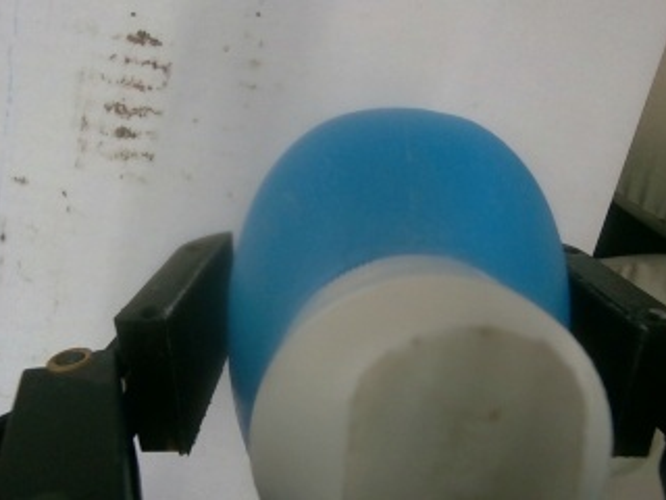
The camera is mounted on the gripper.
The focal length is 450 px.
Operator: Depth of the point at (148, 136) from the viewer?
Robot: Its depth is about 22.1 cm.
Operator: Quick check: how far is the point at (229, 151) from the point at (554, 215)?
Robot: I'd say 16.2 cm.
Operator: depth from camera for the point at (50, 94)
Robot: 21.9 cm from the camera.
Operator: Quick check: how far is the point at (115, 282) from the point at (242, 219)?
Robot: 7.5 cm
Operator: the camera and the point at (115, 282) less than 50 cm apart?
Robot: yes
Operator: Can you tell how far the point at (229, 151) is from the camera?
Robot: It's 22.1 cm away.
Operator: Distance of the point at (242, 219) from the lens?
Robot: 22.7 cm or so.
